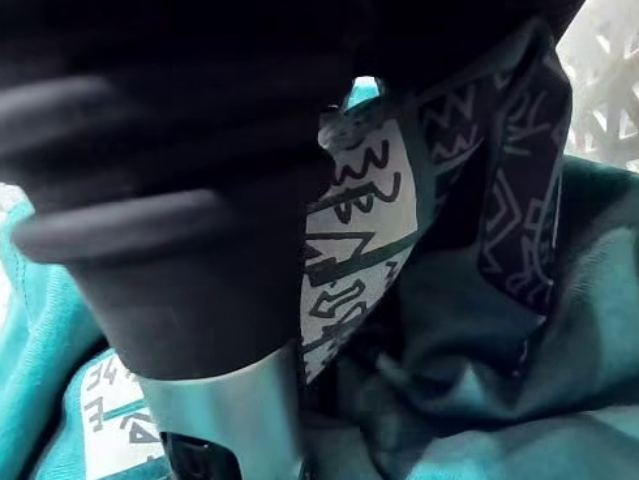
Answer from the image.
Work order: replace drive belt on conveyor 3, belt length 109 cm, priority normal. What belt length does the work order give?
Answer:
The work order gives a belt length of 109 cm.
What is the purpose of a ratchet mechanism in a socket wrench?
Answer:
It lets the handle swing back without turning the fastener, so you can keep tightening or loosening without removing the wrench.
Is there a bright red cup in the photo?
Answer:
No
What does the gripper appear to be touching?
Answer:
Patterned and teal fabric
Along the viewing direction, how far away is the black-and-white patterned cloth located at (372, 213)? No need to be exact. Write numbers in words.
Answer:
seven centimetres
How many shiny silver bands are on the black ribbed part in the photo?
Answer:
One
